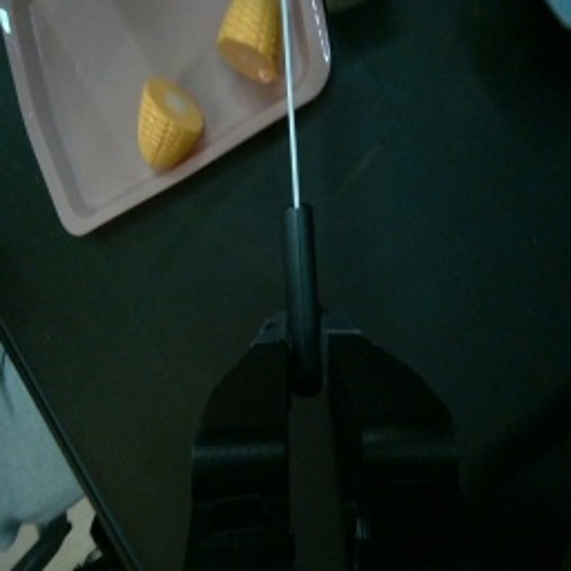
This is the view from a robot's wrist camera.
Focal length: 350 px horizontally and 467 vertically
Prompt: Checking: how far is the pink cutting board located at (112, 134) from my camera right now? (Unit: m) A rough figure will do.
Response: 0.25

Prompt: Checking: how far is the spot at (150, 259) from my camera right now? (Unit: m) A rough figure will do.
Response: 0.26

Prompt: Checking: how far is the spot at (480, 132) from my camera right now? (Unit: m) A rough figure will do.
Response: 0.21

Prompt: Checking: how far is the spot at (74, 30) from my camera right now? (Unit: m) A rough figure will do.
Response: 0.25

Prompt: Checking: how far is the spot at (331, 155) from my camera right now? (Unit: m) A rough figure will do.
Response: 0.22

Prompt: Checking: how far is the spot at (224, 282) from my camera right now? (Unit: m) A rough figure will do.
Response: 0.25

